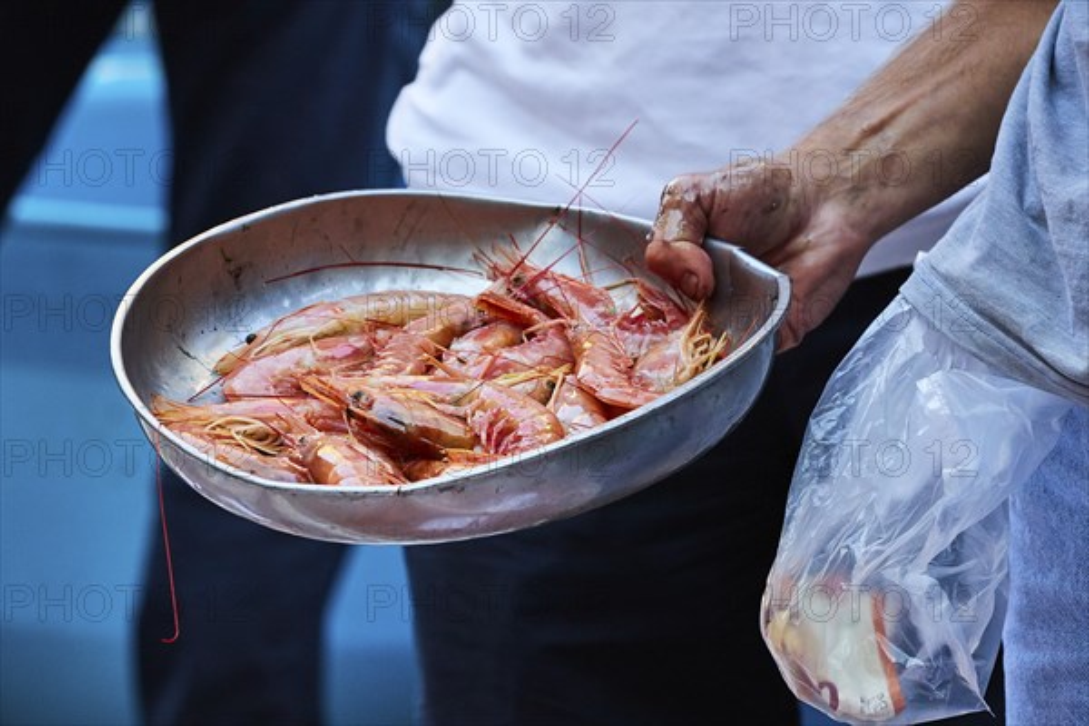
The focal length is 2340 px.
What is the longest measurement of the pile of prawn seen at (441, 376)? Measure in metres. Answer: 0.252 m
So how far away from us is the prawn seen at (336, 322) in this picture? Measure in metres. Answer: 1.089 m
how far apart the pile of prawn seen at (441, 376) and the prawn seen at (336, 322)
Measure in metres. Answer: 0.068 m
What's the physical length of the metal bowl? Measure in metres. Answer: 0.293 m
